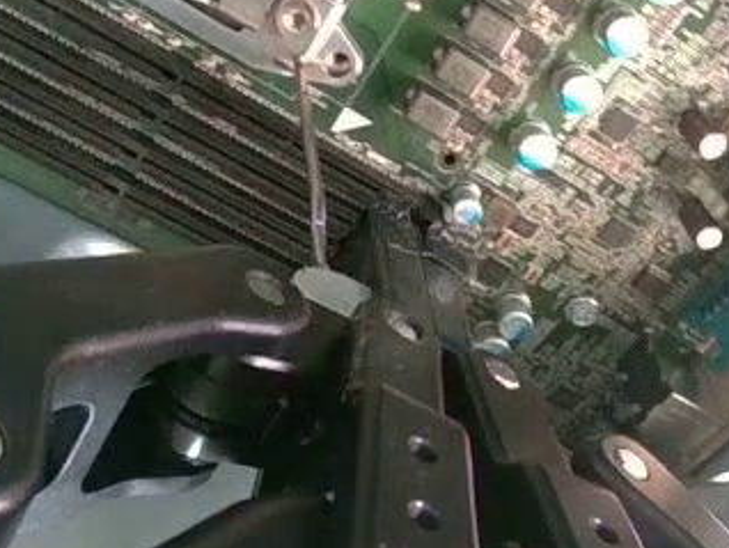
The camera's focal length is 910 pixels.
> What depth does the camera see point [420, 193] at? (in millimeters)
207 millimeters
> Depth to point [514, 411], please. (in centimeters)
11.5 centimeters
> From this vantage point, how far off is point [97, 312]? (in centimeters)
8.9 centimeters
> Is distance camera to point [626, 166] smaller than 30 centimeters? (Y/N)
Y
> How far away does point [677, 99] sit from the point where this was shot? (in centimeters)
19.7 centimeters
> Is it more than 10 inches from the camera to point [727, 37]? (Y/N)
N
